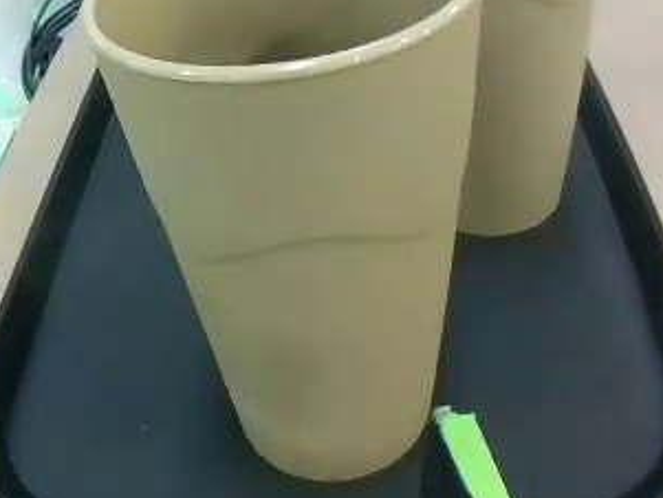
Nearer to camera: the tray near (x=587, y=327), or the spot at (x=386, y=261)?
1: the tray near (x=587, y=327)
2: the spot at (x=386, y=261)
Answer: 2
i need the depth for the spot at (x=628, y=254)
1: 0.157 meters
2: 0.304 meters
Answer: 2
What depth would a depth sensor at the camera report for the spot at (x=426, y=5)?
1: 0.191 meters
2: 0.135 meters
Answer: 1
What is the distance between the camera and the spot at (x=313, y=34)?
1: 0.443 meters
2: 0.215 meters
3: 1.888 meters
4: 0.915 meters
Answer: 2
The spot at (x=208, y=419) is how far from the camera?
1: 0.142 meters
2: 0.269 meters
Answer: 2
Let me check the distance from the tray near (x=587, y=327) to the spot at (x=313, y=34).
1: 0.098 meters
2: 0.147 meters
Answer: 2
